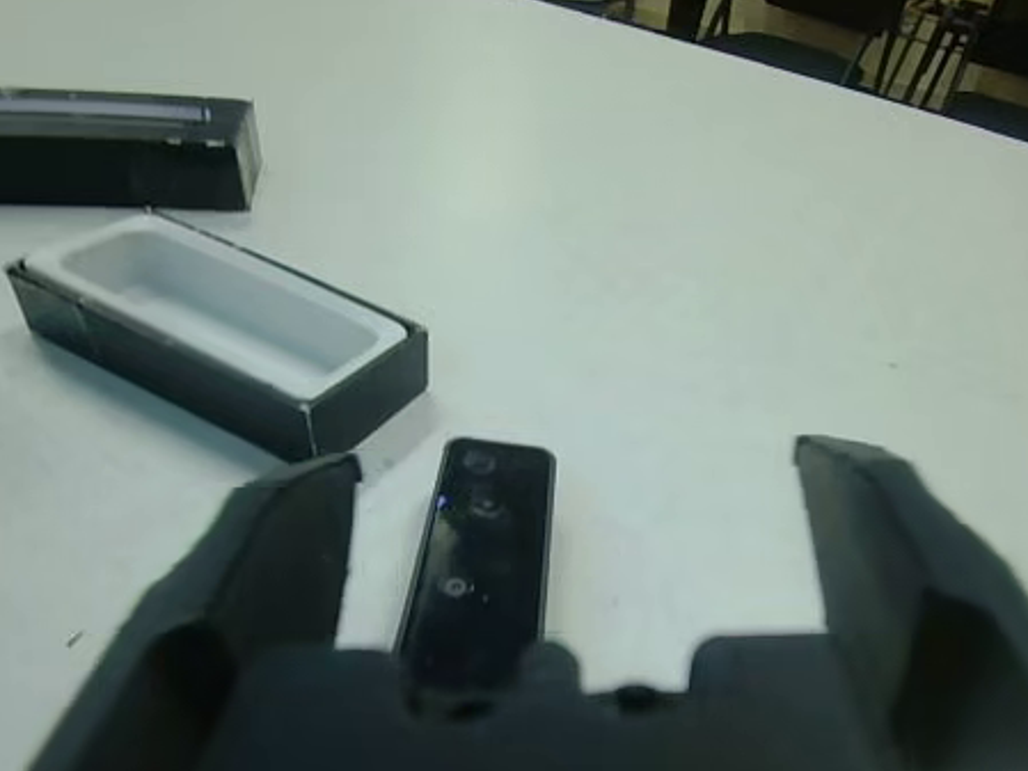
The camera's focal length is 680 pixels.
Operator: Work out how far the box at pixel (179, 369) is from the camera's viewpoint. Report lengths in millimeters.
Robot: 170 millimeters.
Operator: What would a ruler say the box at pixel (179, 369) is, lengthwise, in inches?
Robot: 4.2 inches.
